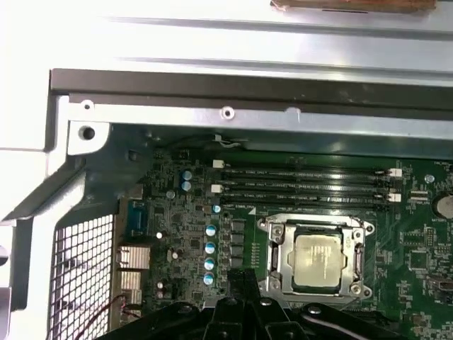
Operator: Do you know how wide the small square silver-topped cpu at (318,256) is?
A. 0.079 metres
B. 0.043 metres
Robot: B
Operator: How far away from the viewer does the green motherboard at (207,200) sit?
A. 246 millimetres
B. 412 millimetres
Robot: A
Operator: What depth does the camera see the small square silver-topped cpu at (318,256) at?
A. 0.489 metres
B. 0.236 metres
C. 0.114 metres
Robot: B
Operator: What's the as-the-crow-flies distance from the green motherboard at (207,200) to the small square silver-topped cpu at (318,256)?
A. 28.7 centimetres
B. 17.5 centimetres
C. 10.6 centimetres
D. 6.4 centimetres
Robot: C
